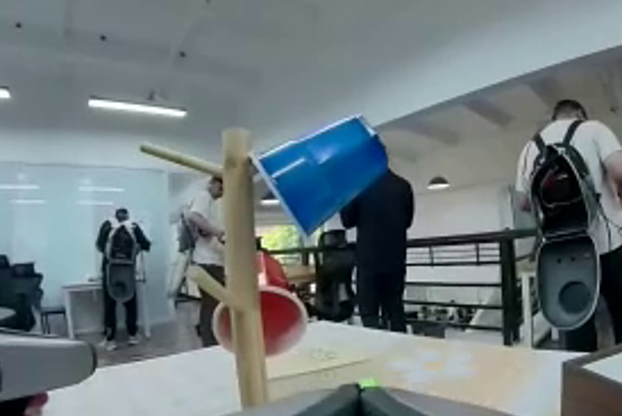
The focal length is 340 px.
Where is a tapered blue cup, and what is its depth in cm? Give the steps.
Location: (323, 173)
Edge pixels: (275, 199), (371, 127)
Size in the image = √((371 - 275)² + (199 - 127)²) = 120 px
Physical size ≈ 8.0 cm
Distance from the camera = focal length × physical size / size in the image = 340 × 8.0 / 120 = 22.7 cm
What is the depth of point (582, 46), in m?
2.120
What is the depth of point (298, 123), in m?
4.332
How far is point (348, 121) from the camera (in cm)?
23.1
